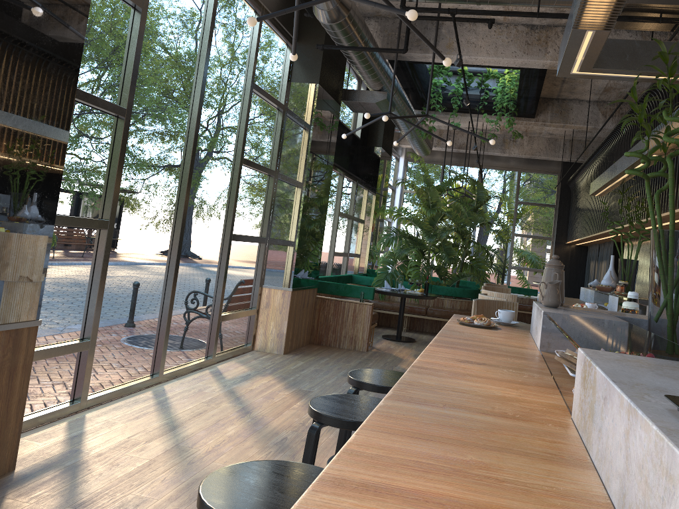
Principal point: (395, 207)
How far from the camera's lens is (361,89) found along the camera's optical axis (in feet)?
34.8

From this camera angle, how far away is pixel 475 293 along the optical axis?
10.7 m

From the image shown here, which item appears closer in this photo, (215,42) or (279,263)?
(215,42)

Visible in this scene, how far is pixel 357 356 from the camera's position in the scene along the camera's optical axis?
24.1 feet

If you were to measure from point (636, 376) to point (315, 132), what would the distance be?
6.53 m

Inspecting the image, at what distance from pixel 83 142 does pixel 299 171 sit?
3312mm

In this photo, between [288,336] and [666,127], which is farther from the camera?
[288,336]

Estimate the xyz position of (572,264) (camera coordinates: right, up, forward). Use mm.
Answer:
(4263, -1365, 14177)

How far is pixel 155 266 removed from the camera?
492cm

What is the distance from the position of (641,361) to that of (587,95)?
979 centimetres

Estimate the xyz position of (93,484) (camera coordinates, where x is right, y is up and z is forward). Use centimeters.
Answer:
(-154, -142, 301)

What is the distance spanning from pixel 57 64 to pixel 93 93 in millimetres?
957

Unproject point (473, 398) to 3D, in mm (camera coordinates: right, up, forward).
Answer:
(177, -436, 1341)

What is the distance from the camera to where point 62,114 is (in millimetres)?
3144

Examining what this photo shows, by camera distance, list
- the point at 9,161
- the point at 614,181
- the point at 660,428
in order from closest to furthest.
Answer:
the point at 660,428 < the point at 9,161 < the point at 614,181

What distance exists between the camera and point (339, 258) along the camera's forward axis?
10.6 m

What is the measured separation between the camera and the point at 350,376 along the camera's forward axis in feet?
9.88

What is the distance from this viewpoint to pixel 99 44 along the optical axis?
3.99m

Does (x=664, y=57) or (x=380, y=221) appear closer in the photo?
(x=664, y=57)

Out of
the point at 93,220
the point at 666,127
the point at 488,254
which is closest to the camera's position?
the point at 666,127

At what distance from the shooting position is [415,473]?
2.76 feet

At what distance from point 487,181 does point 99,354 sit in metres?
11.7

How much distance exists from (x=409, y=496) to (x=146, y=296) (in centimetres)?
458
